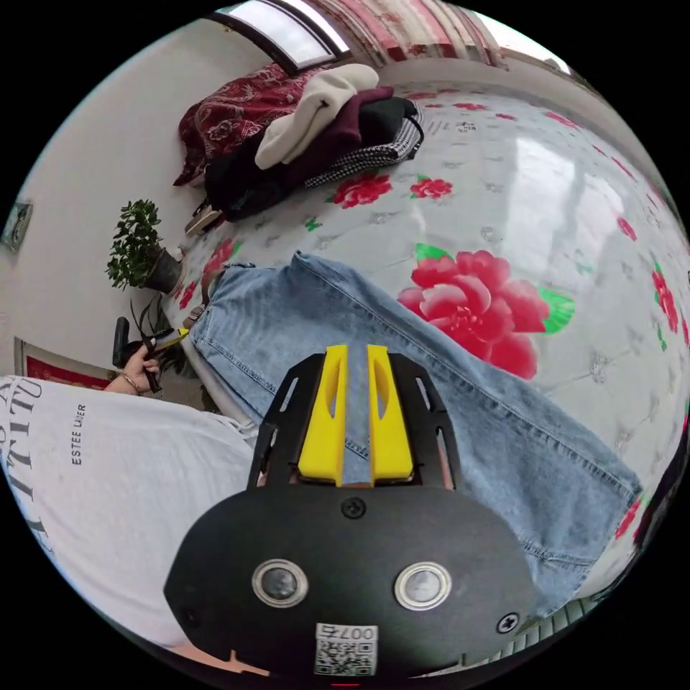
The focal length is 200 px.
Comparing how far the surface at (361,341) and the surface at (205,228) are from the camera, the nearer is the surface at (361,341).
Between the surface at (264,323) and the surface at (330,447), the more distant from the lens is the surface at (264,323).
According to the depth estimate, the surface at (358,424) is 0.206 m from the camera.
